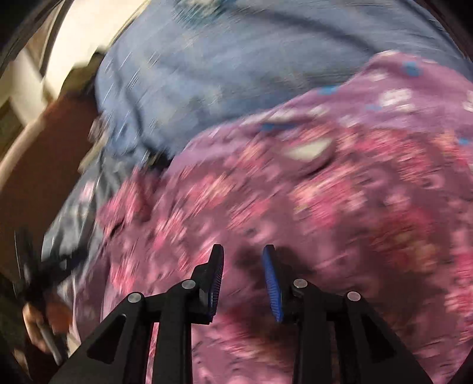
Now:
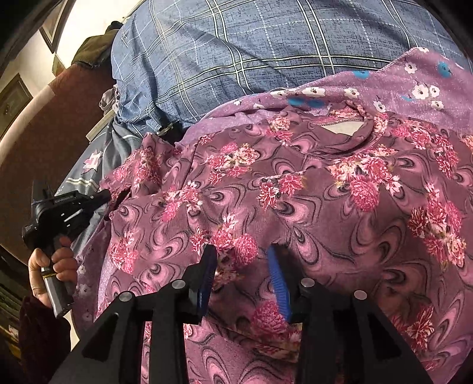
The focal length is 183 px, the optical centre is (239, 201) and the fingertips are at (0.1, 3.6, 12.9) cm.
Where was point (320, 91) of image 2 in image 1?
[285, 117]
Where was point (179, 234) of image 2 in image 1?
[168, 259]
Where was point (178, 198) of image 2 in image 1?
[166, 227]
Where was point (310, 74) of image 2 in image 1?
[283, 94]
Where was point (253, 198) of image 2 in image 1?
[228, 224]
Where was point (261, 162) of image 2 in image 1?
[234, 192]
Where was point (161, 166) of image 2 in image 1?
[150, 198]
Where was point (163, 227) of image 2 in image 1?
[155, 254]
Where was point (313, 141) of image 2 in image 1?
[279, 168]
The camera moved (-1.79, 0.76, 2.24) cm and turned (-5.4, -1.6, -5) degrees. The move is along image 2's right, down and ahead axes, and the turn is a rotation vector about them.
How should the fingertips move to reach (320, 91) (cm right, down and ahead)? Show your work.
Match in image 1: (285, 117)
Lens distortion: too large to triangulate
Depth ≈ 18.1 cm
Right of the camera ≈ 10.1 cm
Down from the camera ≈ -13.7 cm
From the fingertips = (right, down, depth) - fingertips = (10.1, -13.7, 18.1) - (0.1, 3.6, 12.9) = (10.0, -17.3, 5.2) cm
Between the fingers? no
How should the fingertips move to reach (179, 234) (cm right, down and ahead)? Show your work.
Match in image 1: (168, 259)
Lens distortion: small
Corrected for the turn = (168, 259) rotated by (5.4, 1.6, 5) degrees = (172, 234)
Disparity in x = 172 - 179 = -7 px, too small to triangulate
Depth ≈ 15.1 cm
Right of the camera ≈ -5.2 cm
Down from the camera ≈ 2.8 cm
From the fingertips = (right, down, depth) - fingertips = (-5.2, 2.8, 15.1) - (0.1, 3.6, 12.9) = (-5.3, -0.8, 2.2) cm
Between the fingers? no
